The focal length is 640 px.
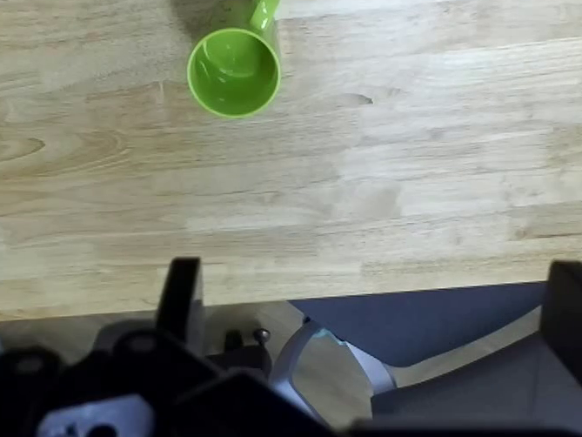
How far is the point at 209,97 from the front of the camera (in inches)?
23.68

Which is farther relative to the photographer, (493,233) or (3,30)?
(493,233)

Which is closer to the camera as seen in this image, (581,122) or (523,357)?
(581,122)

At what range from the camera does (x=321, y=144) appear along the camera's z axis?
724 mm

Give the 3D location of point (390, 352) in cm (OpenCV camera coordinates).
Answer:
(18.8, 25.6, 123.5)

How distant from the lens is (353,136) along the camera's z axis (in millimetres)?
719

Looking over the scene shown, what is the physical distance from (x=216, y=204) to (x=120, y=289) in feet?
0.632

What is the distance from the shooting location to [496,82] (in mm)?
685

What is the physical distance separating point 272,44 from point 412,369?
0.908 metres

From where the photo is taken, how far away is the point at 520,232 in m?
0.800

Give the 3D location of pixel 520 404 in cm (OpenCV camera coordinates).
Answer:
(40.2, 32.7, 115.4)

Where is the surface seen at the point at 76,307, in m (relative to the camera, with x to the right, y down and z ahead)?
(-0.295, 0.122, 0.864)

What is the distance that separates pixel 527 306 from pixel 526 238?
417mm

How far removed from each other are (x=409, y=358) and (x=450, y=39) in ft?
2.452

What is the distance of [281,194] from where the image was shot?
762 millimetres

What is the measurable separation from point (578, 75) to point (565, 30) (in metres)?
0.054

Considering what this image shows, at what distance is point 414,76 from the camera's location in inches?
26.74

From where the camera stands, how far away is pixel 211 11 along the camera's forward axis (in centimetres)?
63.7

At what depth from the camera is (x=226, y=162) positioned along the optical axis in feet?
2.412

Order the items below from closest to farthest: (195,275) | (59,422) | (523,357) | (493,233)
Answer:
(59,422)
(195,275)
(493,233)
(523,357)

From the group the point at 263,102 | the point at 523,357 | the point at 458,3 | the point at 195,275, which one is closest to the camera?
the point at 195,275

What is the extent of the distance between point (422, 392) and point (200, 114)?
2.597ft

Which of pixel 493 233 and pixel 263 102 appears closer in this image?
pixel 263 102
